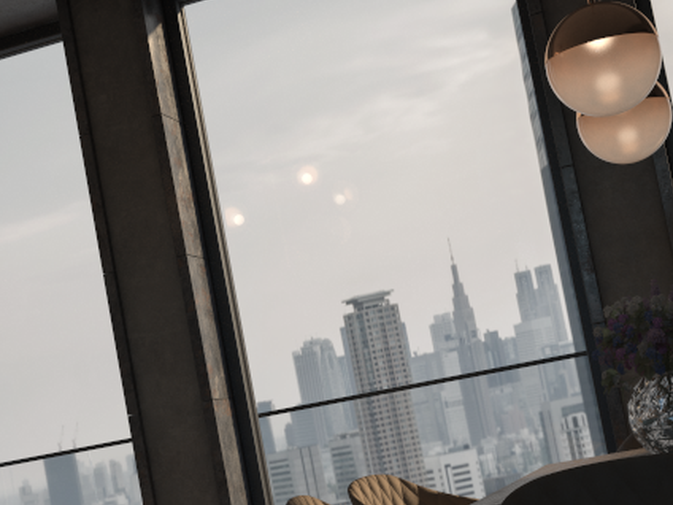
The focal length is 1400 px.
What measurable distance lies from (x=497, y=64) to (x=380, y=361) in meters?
1.29

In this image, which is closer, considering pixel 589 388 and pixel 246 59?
pixel 589 388

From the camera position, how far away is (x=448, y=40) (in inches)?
229

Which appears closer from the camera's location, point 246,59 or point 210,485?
point 210,485

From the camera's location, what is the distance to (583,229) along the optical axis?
17.4 ft

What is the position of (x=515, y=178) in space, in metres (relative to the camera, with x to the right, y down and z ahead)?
(0.71, -0.29, 5.71)

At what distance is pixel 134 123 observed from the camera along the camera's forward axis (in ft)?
19.2

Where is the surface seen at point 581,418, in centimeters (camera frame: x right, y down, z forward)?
(96, 66, 556)

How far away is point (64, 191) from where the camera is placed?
6217 millimetres

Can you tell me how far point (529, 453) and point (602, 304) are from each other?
0.71 m

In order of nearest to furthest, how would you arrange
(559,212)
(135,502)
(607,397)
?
(607,397) < (559,212) < (135,502)

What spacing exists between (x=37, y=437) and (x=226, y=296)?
110 cm

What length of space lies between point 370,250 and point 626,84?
2.94m

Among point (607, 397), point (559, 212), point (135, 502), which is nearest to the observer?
point (607, 397)

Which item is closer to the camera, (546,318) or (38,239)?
(546,318)

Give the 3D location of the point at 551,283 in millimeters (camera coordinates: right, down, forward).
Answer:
(850, 127, 5630)

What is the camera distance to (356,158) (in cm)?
588

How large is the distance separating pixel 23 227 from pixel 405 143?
1.78m

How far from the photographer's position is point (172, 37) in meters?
6.10

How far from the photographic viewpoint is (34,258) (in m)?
6.23

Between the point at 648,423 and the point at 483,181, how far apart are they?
263cm

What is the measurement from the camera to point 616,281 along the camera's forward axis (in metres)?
5.30

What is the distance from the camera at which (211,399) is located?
5661mm
